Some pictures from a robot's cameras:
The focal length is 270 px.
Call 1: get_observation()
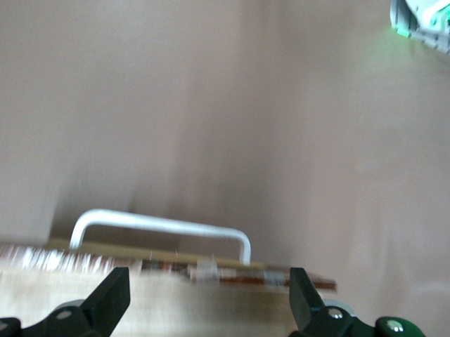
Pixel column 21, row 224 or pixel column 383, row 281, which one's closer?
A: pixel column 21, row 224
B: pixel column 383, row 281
A

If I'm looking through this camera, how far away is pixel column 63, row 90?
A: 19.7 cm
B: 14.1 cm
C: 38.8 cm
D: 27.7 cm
C

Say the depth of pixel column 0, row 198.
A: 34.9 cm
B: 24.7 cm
A

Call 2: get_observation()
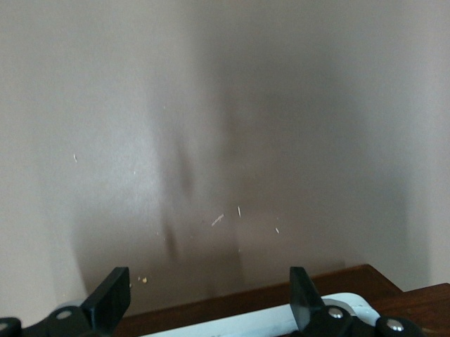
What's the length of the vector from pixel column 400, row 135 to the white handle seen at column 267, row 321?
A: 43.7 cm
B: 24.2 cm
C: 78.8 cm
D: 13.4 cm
B

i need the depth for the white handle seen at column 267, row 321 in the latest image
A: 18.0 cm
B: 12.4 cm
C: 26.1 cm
A

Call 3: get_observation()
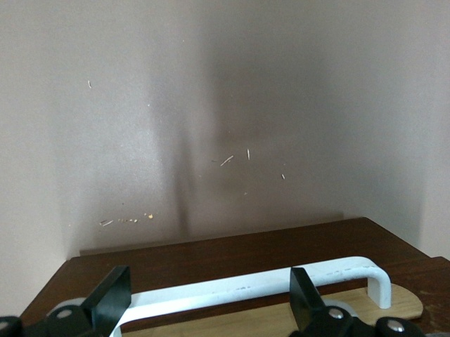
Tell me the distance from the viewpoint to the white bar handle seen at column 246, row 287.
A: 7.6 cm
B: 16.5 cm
B

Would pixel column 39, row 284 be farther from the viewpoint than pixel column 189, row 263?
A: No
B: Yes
B

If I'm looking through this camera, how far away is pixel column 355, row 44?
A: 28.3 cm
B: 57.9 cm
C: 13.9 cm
A

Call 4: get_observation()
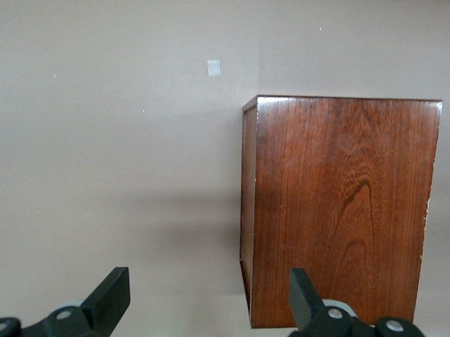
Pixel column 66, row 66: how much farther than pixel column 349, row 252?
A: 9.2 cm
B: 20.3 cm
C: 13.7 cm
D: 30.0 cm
C

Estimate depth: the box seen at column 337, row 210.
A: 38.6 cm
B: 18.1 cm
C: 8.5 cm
A

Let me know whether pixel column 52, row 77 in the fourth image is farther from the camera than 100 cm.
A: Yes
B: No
B

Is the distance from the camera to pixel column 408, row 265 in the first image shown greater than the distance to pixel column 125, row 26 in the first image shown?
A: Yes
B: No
A

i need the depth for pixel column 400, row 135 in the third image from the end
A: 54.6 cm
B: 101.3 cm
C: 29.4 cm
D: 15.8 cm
C

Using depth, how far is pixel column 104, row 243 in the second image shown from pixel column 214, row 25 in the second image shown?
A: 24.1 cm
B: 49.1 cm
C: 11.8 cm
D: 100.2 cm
A

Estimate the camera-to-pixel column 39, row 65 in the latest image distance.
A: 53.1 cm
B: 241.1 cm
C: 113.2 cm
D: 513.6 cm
A

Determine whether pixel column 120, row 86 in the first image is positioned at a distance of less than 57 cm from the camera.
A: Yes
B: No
A

